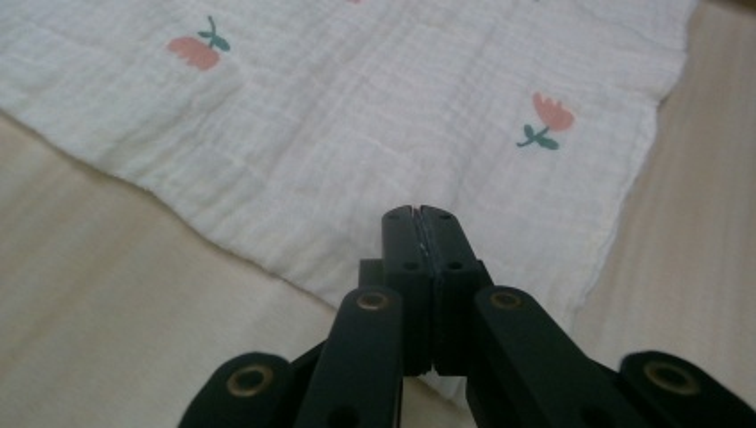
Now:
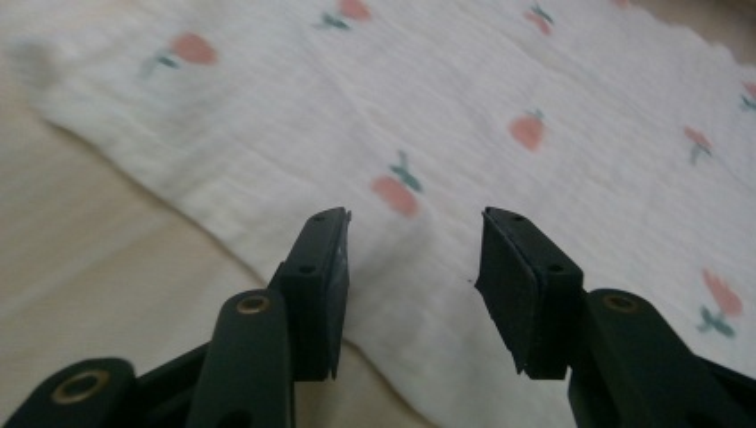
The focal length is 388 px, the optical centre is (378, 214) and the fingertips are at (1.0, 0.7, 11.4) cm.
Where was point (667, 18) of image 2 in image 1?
out of view
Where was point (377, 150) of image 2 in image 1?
[181, 17]
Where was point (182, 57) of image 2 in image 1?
out of view
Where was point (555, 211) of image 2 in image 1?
[375, 52]
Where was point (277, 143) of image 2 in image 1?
[69, 17]
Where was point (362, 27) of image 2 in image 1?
out of view
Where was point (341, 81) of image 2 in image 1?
out of view
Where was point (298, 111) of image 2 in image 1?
out of view
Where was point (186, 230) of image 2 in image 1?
out of view
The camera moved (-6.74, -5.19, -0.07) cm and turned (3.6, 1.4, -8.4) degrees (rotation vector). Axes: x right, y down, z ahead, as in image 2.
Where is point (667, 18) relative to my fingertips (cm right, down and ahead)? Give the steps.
Match in image 1: out of view, so can't triangulate
Depth ≈ 24.9 cm
Right of the camera ≈ 18.8 cm
Down from the camera ≈ -12.7 cm
From the fingertips = (right, down, depth) - fingertips = (18.8, -12.7, 24.9) - (1.0, 0.7, 11.4) = (17.8, -13.4, 13.5) cm
Between the fingers? no
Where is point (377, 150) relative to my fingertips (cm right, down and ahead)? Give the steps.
Match in image 1: (181, 17)
Lens distortion: small
With the camera's turn undone = (181, 17) rotated by (-3.6, -1.4, 8.4) degrees = (204, 18)
Disparity in x = 204 - 377 = -173 px
Pixels from centre = 204 - 378 = -174 px
Depth = (focal length × move right - pixels from centre × move ahead) / disparity = (388 × (-6.74) - (-174) × (-0.07)) / (-173) = (-2615.12 - 12.18) / (-173) = -2627.3 / (-173) = 15.2 cm
Right of the camera = (x - centre x) × depth / focal length = (377 - 378) × 15.2 / 388 = 0.0 cm
Down from the camera = (y - centre y) × depth / focal length = (150 - 214) × 15.2 / 388 = -2.5 cm
From the fingertips = (right, down, depth) - fingertips = (0.0, -2.5, 15.2) - (1.0, 0.7, 11.4) = (-1.0, -3.2, 3.8) cm
Between the fingers? no
